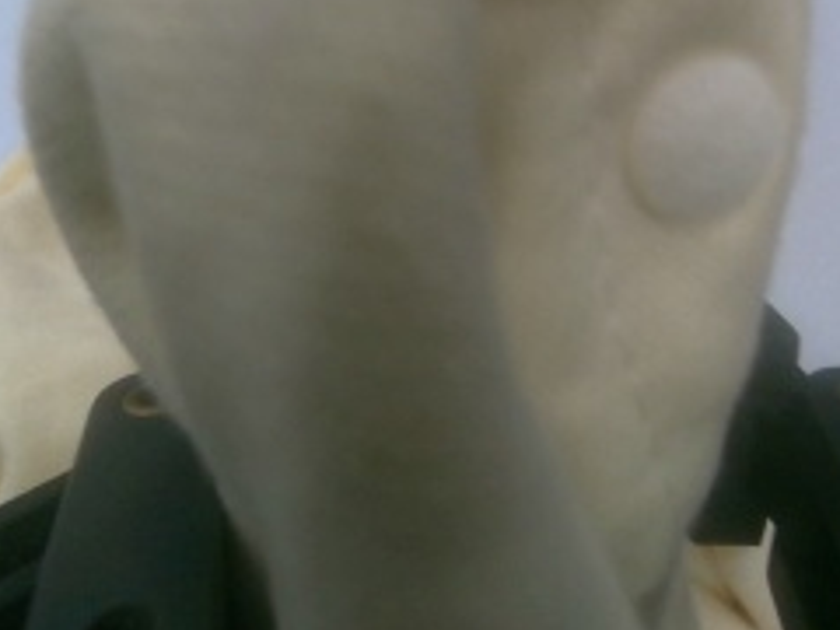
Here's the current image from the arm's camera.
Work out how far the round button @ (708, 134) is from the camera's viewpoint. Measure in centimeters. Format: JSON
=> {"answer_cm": 6}
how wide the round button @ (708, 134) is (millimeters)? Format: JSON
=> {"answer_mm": 13}
